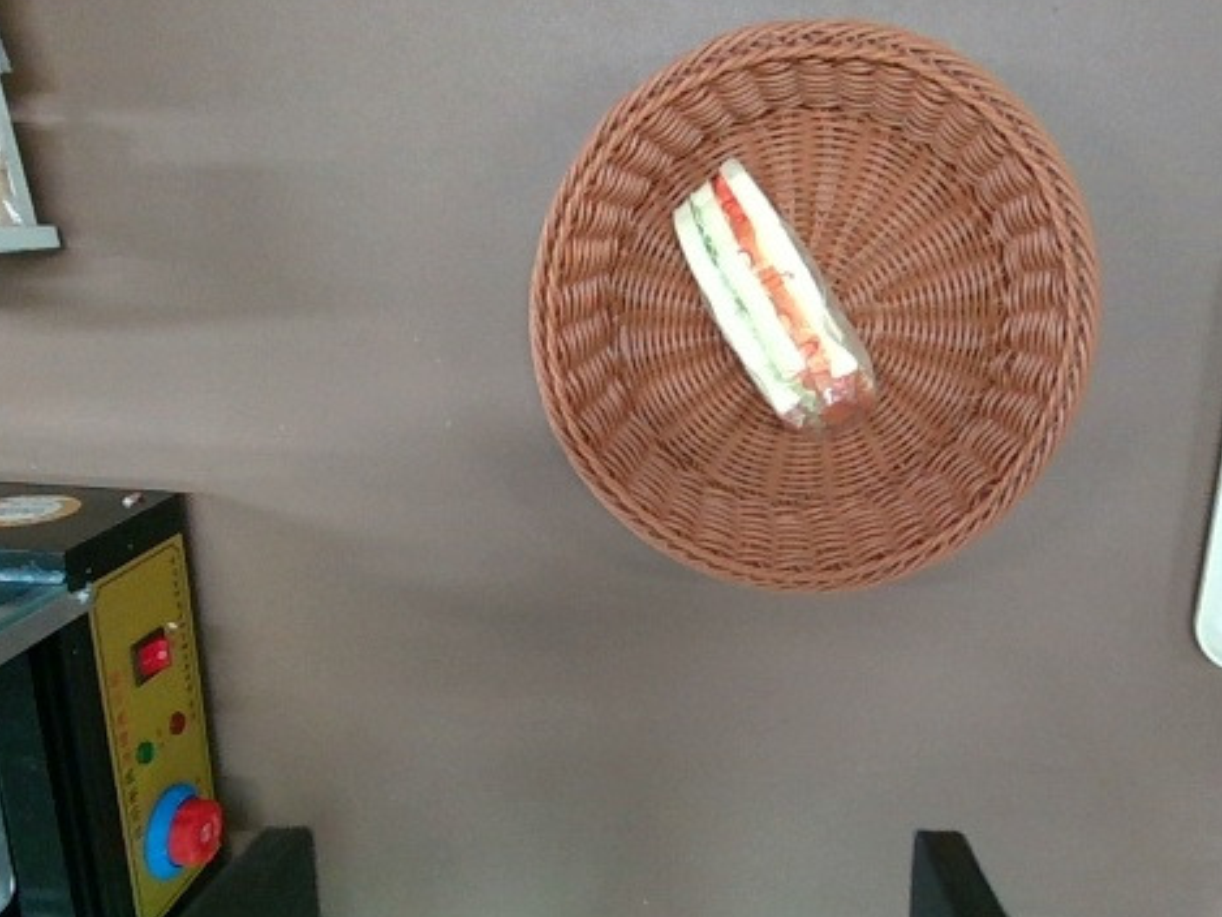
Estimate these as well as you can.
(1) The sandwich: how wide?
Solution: The sandwich: about 5.1 centimetres.
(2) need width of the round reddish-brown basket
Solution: Looks like 29.0 centimetres.
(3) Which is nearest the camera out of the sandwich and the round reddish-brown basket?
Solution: The sandwich, it seems.
